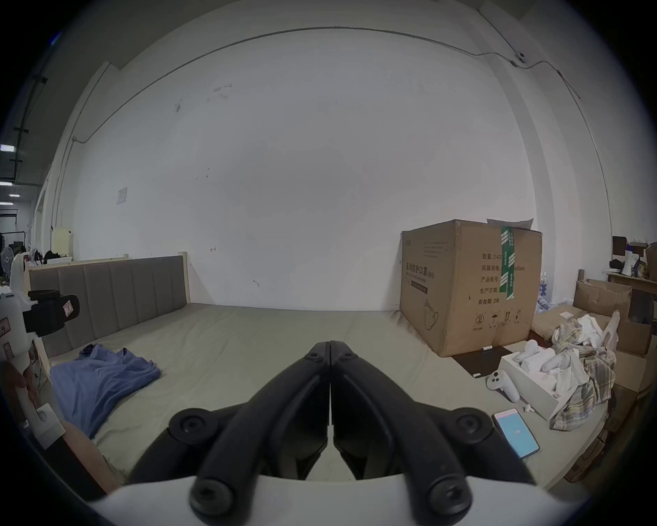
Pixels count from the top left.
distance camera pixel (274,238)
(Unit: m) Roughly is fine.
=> 1.21 m
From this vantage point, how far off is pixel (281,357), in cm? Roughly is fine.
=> 64 cm
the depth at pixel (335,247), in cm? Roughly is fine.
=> 120 cm
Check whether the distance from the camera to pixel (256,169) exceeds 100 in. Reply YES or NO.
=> NO
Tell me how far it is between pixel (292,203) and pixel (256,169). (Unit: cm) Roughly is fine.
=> 37 cm
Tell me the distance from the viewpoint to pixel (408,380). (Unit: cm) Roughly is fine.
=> 50 cm
